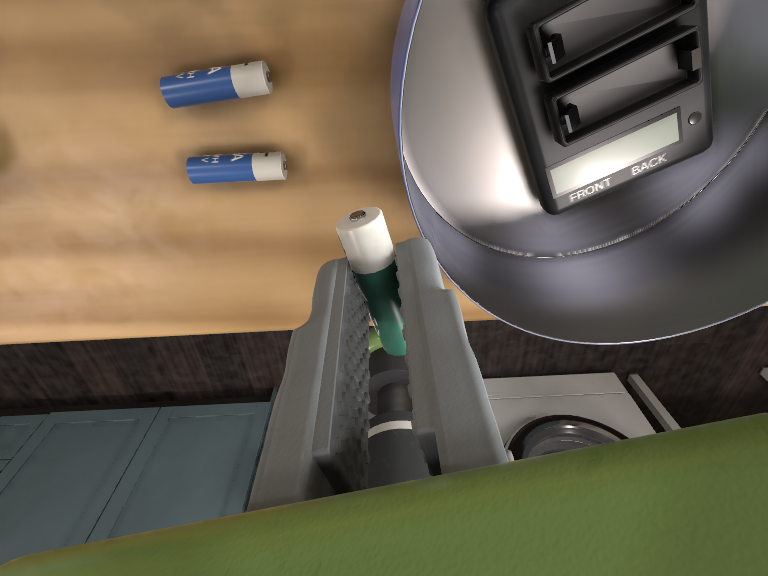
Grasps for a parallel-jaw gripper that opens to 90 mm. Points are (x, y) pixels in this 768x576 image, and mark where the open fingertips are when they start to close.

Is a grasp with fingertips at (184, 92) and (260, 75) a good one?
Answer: No

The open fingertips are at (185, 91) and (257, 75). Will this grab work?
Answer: No

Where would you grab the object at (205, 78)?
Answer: [[206, 39], [234, 123]]

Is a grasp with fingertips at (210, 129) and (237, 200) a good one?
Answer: Yes

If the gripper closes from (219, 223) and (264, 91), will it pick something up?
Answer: No

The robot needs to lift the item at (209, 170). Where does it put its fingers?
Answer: [[232, 129], [249, 197]]

